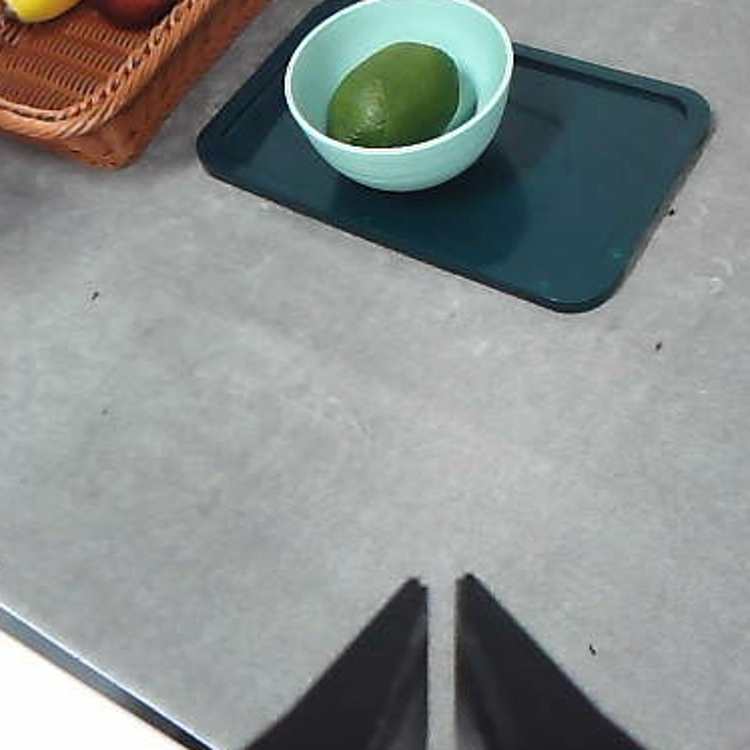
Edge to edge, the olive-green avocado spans 0.065 m.
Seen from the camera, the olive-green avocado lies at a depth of 0.463 m.
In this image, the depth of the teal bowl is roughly 0.496 m.
